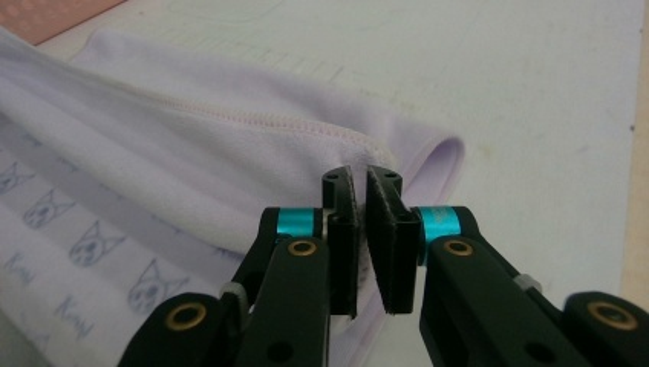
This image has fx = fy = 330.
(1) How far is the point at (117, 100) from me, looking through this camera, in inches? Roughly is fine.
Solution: 8 in
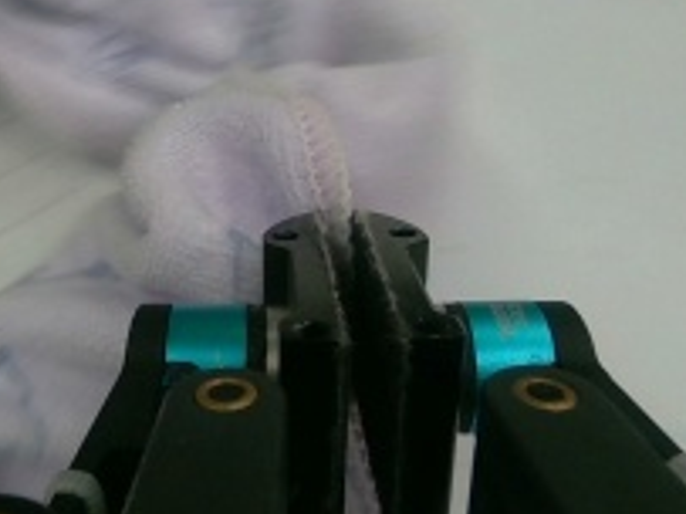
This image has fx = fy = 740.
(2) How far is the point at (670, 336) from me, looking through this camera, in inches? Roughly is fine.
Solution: 8 in
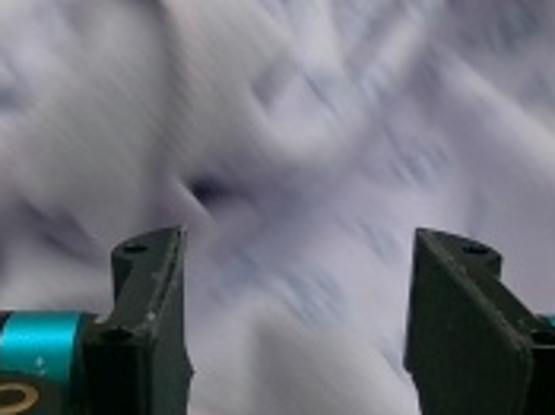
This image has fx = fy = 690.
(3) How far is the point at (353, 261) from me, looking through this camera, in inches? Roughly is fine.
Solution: 8 in
